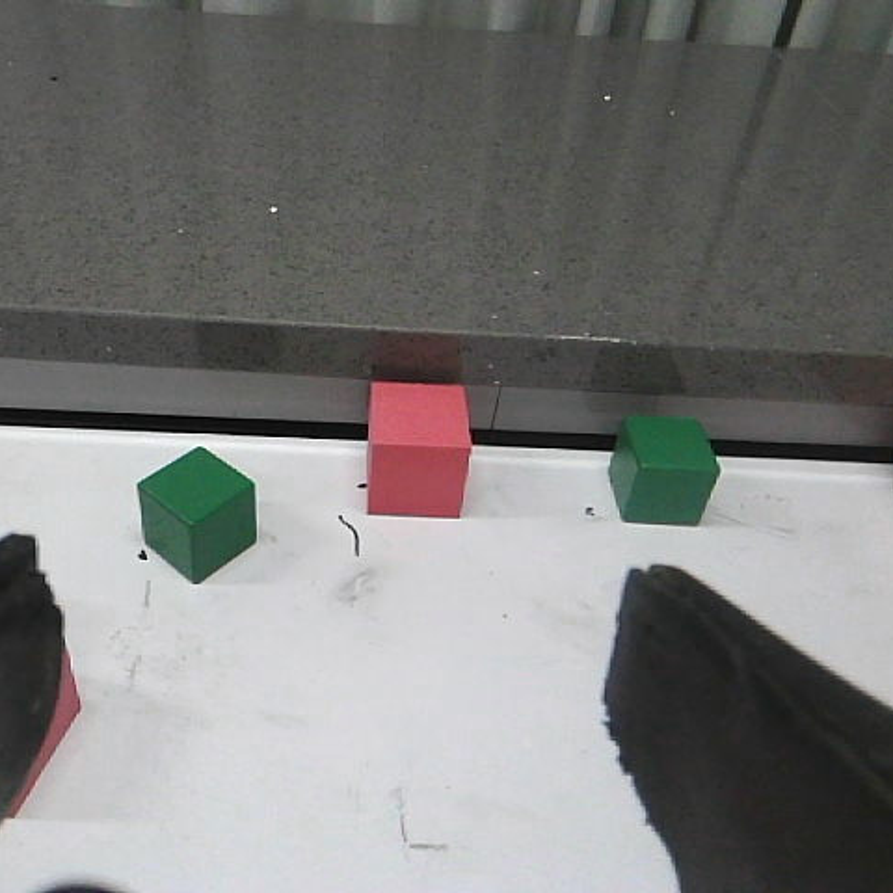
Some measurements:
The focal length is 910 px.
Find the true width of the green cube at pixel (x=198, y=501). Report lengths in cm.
7 centimetres

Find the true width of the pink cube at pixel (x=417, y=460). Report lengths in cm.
6 centimetres

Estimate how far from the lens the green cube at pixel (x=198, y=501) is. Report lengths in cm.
51 centimetres

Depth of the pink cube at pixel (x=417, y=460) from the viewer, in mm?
540 millimetres

